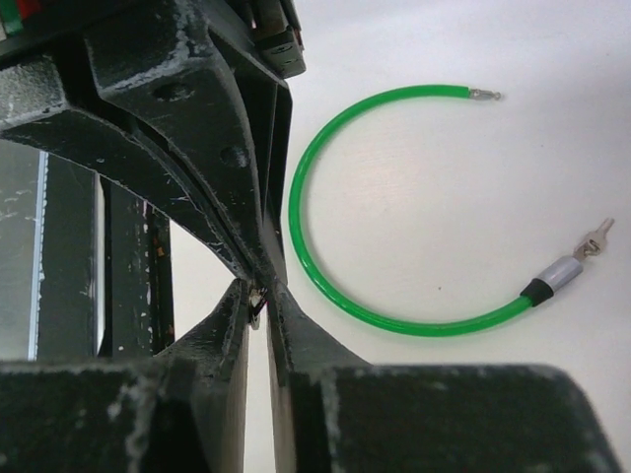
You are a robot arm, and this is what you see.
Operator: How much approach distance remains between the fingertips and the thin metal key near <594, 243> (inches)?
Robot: Something like 6.8 inches.
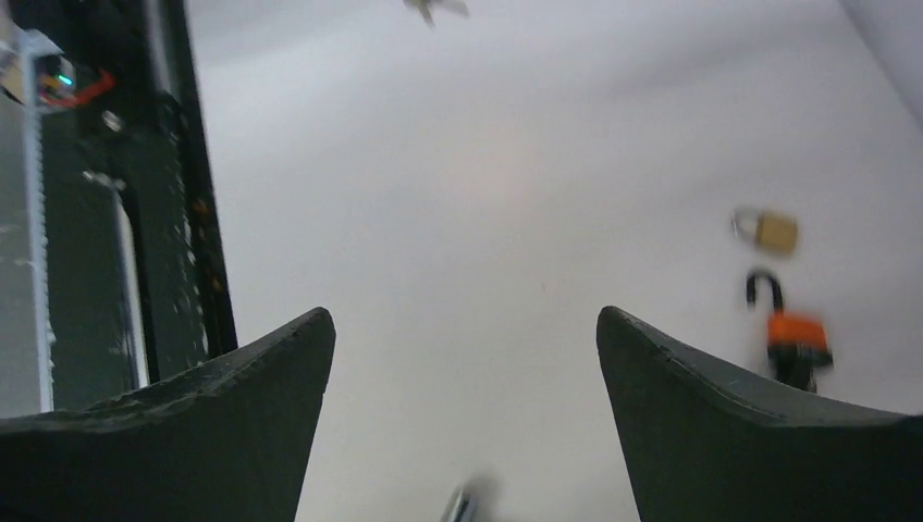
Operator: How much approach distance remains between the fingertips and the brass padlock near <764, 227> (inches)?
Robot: Something like 8.5 inches.
